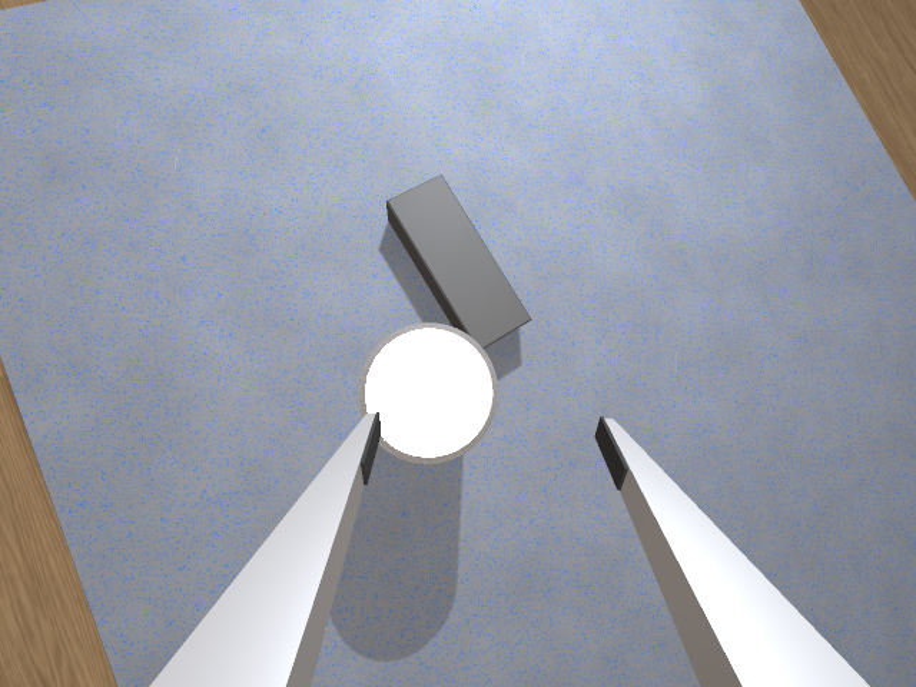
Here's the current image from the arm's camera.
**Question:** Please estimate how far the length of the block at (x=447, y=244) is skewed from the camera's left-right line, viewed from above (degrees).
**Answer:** About 58 deg

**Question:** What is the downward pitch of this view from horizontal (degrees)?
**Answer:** About 78 deg

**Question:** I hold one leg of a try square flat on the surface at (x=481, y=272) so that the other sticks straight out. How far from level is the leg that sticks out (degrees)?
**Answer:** About 90 deg

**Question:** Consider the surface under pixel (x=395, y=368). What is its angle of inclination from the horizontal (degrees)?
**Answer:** About 0 deg

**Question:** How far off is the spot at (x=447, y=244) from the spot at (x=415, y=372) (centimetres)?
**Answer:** About 13 cm

